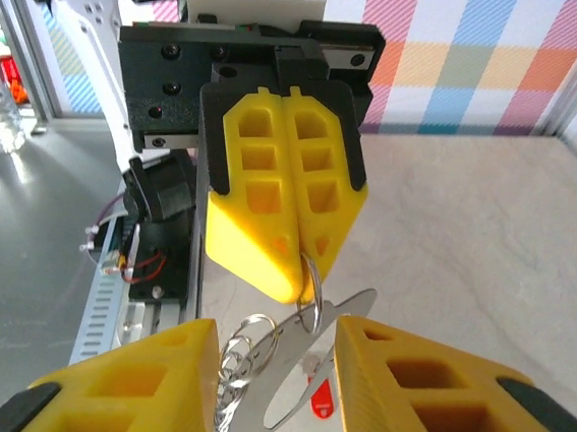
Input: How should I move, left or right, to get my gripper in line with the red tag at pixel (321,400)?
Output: Right.
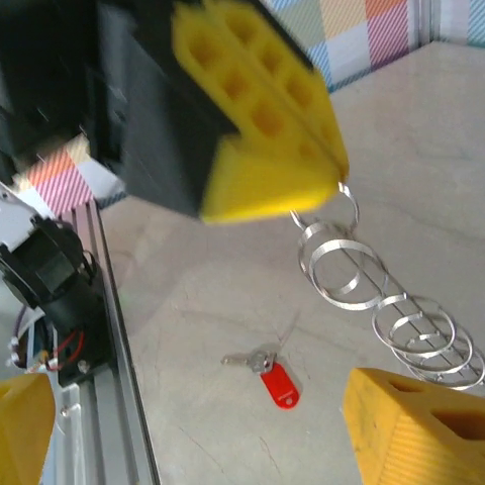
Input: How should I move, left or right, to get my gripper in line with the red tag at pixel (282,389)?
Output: Right.
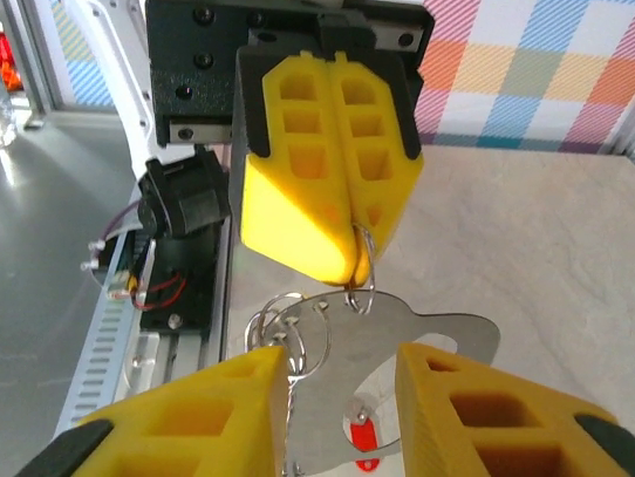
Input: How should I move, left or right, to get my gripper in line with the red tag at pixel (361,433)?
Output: Right.
